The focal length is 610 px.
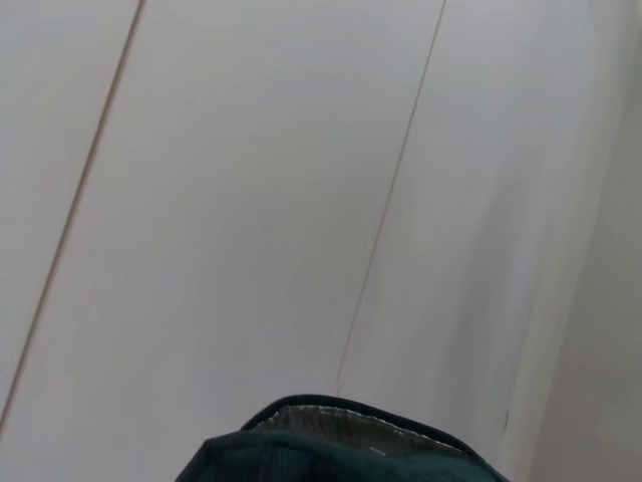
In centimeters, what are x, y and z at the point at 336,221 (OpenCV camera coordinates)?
(2.2, -2.3, 61.3)

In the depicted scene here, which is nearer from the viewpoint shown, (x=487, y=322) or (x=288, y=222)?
(x=288, y=222)

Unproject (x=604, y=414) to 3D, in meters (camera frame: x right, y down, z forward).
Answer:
(0.702, 0.413, 1.497)

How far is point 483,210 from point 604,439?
870mm

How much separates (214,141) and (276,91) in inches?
3.15

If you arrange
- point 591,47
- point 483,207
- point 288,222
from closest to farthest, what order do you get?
point 288,222, point 483,207, point 591,47

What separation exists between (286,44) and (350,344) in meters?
0.336

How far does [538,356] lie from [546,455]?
0.320 meters

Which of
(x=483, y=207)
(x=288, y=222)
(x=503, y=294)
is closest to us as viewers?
(x=288, y=222)

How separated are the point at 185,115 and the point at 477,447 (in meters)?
0.939

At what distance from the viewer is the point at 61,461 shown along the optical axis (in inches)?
15.89

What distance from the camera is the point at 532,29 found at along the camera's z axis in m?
0.965

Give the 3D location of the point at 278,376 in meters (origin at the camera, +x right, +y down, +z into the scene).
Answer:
(-0.034, 0.126, 0.582)

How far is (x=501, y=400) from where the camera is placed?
1213mm

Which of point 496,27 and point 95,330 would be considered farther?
point 496,27

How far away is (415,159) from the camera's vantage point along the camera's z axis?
2.383 ft

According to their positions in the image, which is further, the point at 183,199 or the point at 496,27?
the point at 496,27

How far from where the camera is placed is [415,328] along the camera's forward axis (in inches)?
32.14

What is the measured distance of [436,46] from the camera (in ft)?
2.347

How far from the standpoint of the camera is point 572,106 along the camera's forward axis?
4.047ft

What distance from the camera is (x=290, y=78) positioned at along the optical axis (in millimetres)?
516

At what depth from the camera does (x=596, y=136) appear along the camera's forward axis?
57.31 inches

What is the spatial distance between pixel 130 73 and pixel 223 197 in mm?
120
